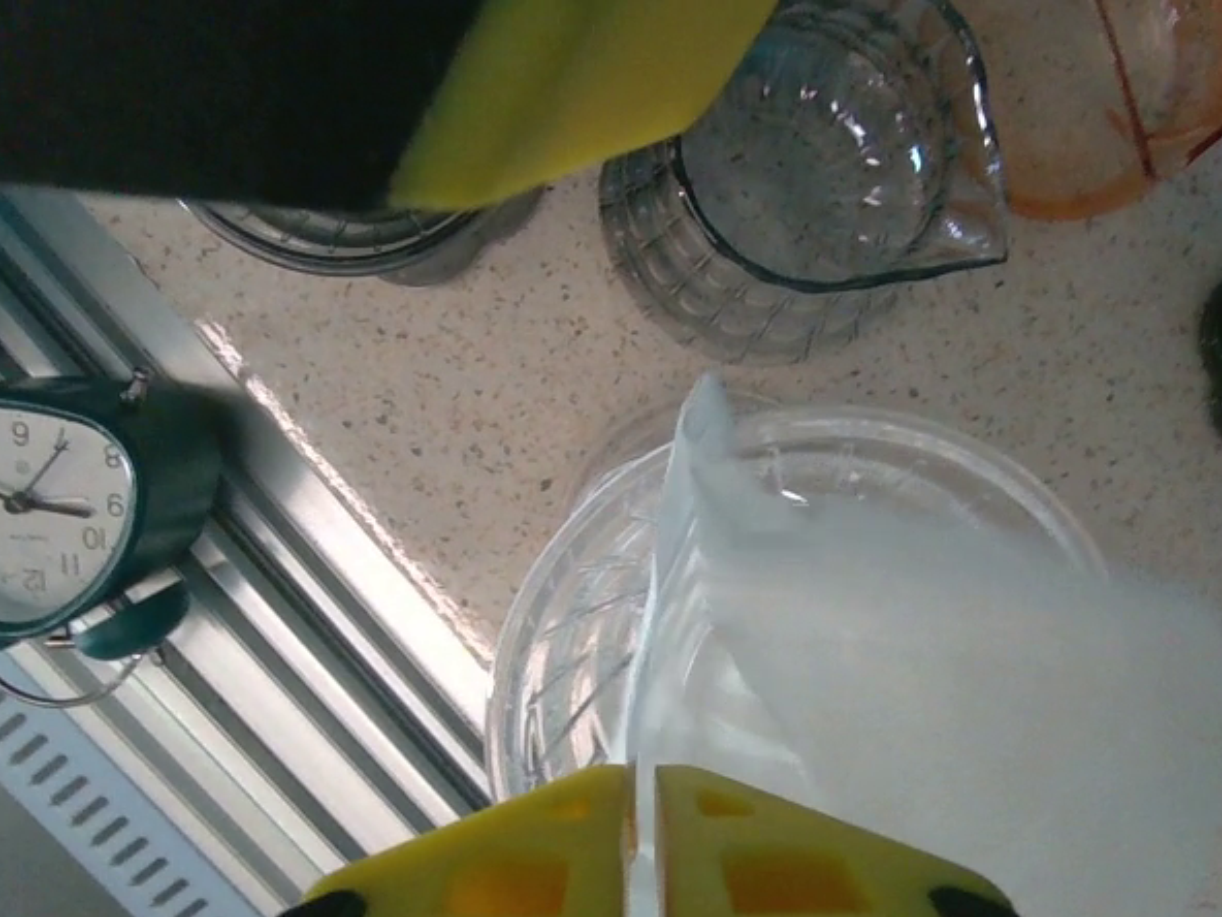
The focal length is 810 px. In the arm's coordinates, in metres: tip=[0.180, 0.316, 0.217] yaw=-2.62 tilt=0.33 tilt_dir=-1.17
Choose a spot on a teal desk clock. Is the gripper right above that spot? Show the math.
Teal desk clock: pixel (50, 496)
Spot straight below the gripper: (616, 525)
Offset right in the image ≈ -0.175 m
Offset up in the image ≈ 0.019 m
Image right, in the arm's axes = (cos(yaw), sin(yaw)) = (cos(-2.62), sin(-2.62)) = (-0.867, -0.498)
Image up, in the arm's axes = (-sin(yaw), cos(yaw)) = (0.498, -0.867)
Move = offset right * image right + offset up * image up = -0.175 * (-0.867, -0.498) + 0.019 * (0.498, -0.867) = (0.161, 0.071) m
New position = tip + move = (0.180, 0.316) + (0.161, 0.071) = (0.341, 0.387) m
Distance to move = sqrt(0.161^2 + 0.071^2) = 0.176 m
Lined up (within 0.02 m)? 0.176 >= 0.02, so no
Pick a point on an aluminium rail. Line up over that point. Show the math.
Aluminium rail: pixel (339, 620)
Spot straight below the gripper: (616, 525)
Offset right in the image ≈ -0.104 m
Offset up in the image ≈ -0.035 m
Image right, in the arm's axes = (cos(yaw), sin(yaw)) = (cos(-2.62), sin(-2.62)) = (-0.867, -0.498)
Image up, in the arm's axes = (-sin(yaw), cos(yaw)) = (0.498, -0.867)
Move = offset right * image right + offset up * image up = -0.104 * (-0.867, -0.498) + (-0.035) * (0.498, -0.867) = (0.073, 0.082) m
New position = tip + move = (0.180, 0.316) + (0.073, 0.082) = (0.253, 0.398) m
Distance to move = sqrt(0.073^2 + 0.082^2) = 0.110 m
Lined up already (within 0.02 m)? 0.110 >= 0.02, so no
